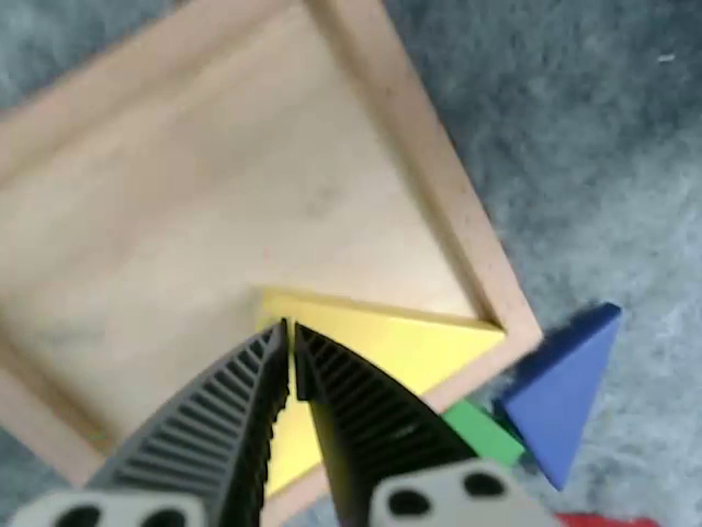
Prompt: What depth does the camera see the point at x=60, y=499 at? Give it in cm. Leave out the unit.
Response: 7.0

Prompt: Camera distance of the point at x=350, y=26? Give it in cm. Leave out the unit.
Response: 10.4

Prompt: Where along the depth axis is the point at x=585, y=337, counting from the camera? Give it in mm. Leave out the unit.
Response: 157

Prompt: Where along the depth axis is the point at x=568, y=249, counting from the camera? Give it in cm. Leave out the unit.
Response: 14.9

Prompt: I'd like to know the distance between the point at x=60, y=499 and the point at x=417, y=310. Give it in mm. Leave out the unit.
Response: 94

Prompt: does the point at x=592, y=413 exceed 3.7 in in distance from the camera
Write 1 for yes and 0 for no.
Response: 1

